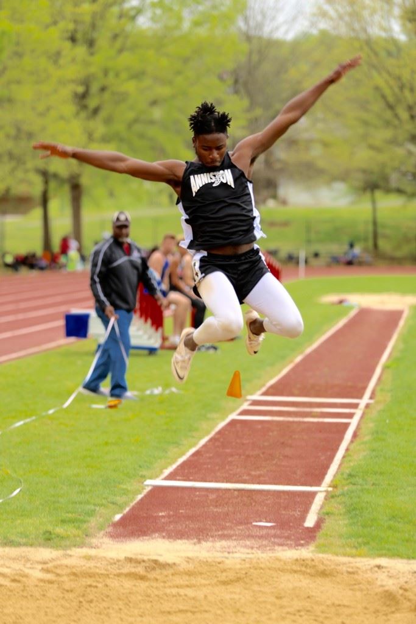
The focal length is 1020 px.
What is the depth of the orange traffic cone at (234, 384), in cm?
827.3
